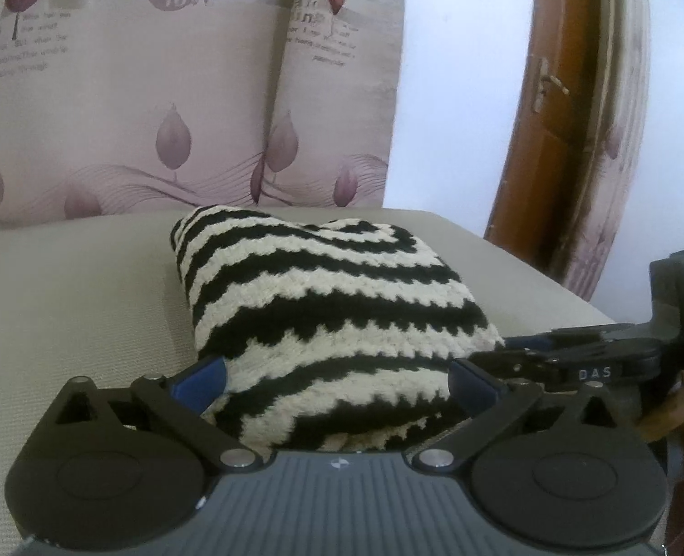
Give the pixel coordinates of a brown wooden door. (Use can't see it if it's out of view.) (x=552, y=126)
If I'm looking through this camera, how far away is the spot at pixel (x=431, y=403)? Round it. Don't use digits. sixteen centimetres
